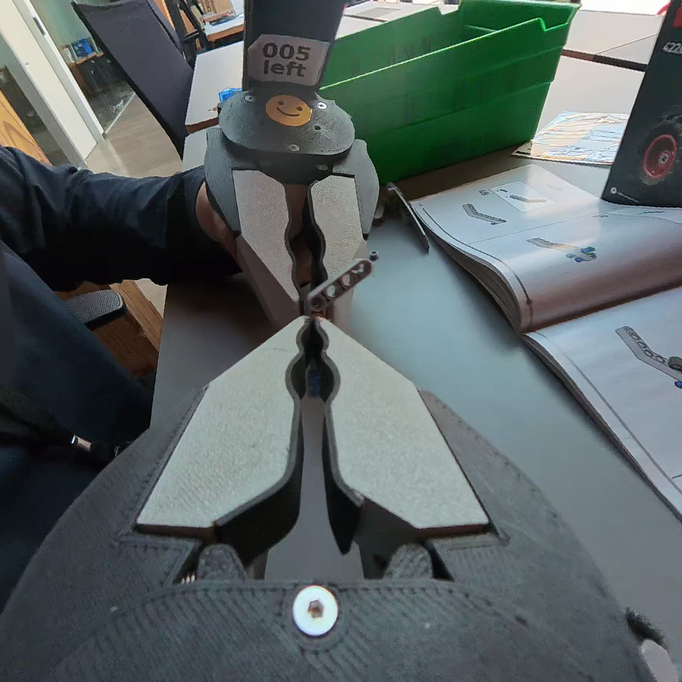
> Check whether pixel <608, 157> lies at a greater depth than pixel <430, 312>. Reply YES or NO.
YES
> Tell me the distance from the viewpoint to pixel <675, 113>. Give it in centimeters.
24.3 centimeters
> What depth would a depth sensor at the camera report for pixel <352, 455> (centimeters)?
7.8 centimeters
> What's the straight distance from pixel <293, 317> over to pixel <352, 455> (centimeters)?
9.5 centimeters
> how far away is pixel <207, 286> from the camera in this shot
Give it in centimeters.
33.1 centimeters
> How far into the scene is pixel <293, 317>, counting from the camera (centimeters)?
16.2 centimeters
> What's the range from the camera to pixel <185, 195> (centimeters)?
29.5 centimeters
